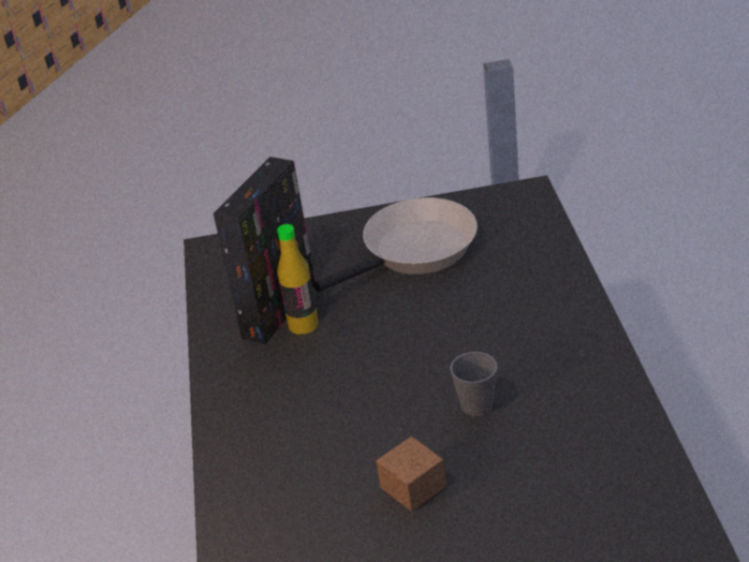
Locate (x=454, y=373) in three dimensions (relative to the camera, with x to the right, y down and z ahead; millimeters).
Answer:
(141, 163, 2212)

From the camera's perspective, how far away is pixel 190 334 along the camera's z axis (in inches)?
98.51

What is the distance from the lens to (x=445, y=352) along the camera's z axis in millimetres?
2370

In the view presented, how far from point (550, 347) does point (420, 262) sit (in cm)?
34.0

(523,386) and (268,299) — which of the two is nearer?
(523,386)

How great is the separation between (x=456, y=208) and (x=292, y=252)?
1.552ft

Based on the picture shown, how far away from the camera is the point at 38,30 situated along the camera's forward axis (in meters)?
4.910

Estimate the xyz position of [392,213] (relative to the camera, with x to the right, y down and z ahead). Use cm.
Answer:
(4.0, -14.7, 271.3)

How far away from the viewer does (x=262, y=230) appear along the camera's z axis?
235.7 cm

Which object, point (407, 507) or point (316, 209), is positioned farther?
point (316, 209)

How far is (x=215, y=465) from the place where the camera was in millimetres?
2198

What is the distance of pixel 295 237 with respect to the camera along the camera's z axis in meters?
2.475

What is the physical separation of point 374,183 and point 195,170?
0.656 metres

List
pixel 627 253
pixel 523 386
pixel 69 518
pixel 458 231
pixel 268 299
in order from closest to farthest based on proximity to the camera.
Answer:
pixel 523 386
pixel 268 299
pixel 458 231
pixel 69 518
pixel 627 253

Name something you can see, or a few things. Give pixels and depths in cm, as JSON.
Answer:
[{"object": "box", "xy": [260, 244], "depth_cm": 236.1}]

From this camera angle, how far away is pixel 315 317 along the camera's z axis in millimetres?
2462

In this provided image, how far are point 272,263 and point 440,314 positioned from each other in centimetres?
34.4

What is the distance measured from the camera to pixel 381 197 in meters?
4.088
